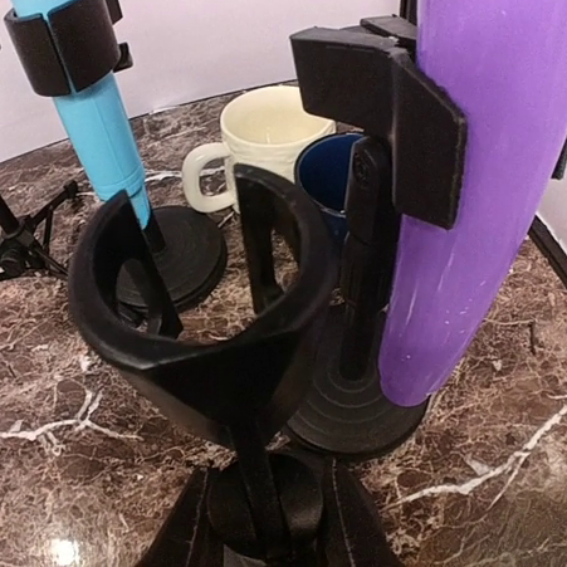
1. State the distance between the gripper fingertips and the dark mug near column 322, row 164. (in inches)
approx 10 inches
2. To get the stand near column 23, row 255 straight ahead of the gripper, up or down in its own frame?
It's down.
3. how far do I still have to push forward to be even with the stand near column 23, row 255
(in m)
About 0.22 meters.
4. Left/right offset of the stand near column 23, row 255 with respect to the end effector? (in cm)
It comes to 20 centimeters left.
